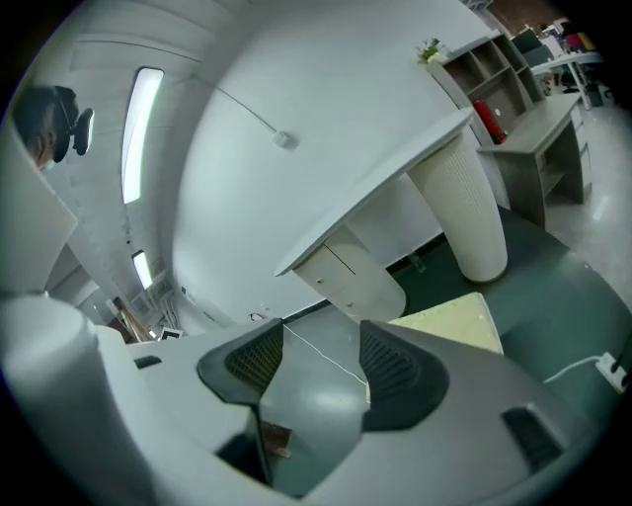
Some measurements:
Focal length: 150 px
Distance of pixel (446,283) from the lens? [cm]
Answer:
Pixel (446,283) sits about 70.5 cm away.
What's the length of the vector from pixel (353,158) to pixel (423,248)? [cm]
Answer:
Roughly 79.6 cm.
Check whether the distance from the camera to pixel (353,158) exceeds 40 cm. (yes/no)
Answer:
yes
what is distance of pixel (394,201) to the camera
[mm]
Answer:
About 860 mm.
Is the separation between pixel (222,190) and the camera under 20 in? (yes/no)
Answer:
no
